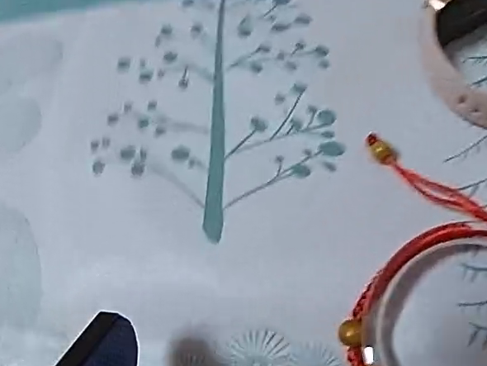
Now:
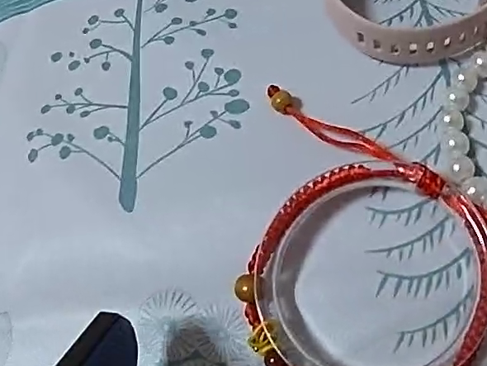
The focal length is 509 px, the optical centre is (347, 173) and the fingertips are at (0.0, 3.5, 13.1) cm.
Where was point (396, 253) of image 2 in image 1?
[486, 307]
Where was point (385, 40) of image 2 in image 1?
[485, 106]
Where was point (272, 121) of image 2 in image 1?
[370, 169]
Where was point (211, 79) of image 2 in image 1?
[304, 117]
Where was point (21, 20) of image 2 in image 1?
[81, 17]
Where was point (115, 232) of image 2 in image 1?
[198, 262]
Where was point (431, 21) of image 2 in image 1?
out of view
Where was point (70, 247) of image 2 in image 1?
[143, 271]
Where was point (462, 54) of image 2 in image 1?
out of view
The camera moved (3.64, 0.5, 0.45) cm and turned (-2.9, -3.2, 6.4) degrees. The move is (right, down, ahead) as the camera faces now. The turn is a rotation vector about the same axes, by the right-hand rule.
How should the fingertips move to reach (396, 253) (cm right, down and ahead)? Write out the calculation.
Same point in image 1: (486, 307)
Lens distortion: large, but it has little effect on this depth
Corrected for the turn = (486, 307) rotated by (2.9, 3.2, -6.4) degrees = (528, 264)
Disparity in x = 528 - 396 = 132 px
Pixels from centre = 528 - 347 = 181 px
Depth = (focal length * move right - pixels from centre * move ahead) / disparity = (509 * 3.64 - 181 * 0.45) / 132 = (1852.76 - 81.45) / 132 = 1771.31 / 132 = 13.4 cm
Right of the camera = (x - centre x) * depth / focal length = (396 - 347) * 13.4 / 509 = 1.3 cm
Down from the camera = (y - centre y) * depth / focal length = (253 - 173) * 13.4 / 509 = 2.1 cm
Offset = (right, down, depth) - fingertips = (1.3, 2.1, 13.4) - (0.0, 3.5, 13.1) = (1.3, -1.4, 0.3) cm
If I closed now, would that point be between the fingertips? maybe
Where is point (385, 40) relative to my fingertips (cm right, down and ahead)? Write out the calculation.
Same point in image 1: (485, 106)
Lens distortion: small
Corrected for the turn = (485, 106) rotated by (2.9, 3.2, -6.4) degrees = (507, 61)
Disparity in x = 507 - 385 = 122 px
Pixels from centre = 507 - 347 = 160 px
Depth = (focal length * move right - pixels from centre * move ahead) / disparity = (509 * 3.64 - 160 * 0.45) / 122 = (1852.76 - 72) / 122 = 1780.76 / 122 = 14.6 cm
Right of the camera = (x - centre x) * depth / focal length = (385 - 347) * 14.6 / 509 = 1.1 cm
Down from the camera = (y - centre y) * depth / focal length = (40 - 173) * 14.6 / 509 = -3.8 cm
Offset = (right, down, depth) - fingertips = (1.1, -3.8, 14.6) - (0.0, 3.5, 13.1) = (1.1, -7.3, 1.5) cm
If I closed now, would that point be between the fingertips? no
